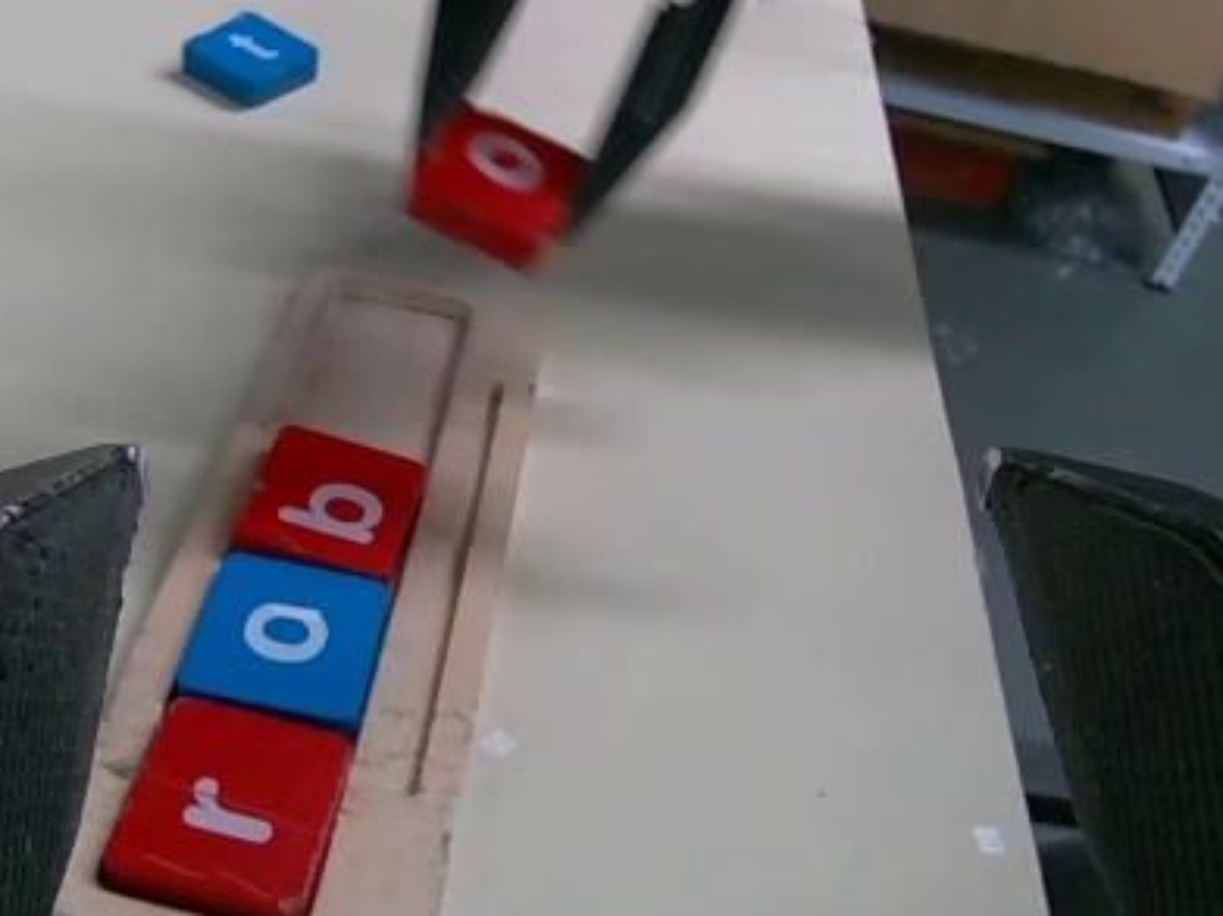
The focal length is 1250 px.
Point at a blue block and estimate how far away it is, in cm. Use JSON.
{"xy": [251, 60], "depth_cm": 38.7}
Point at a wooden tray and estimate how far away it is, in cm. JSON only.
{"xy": [395, 354], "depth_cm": 29.8}
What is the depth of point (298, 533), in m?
0.24
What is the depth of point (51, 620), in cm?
8.2
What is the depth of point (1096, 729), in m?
0.09
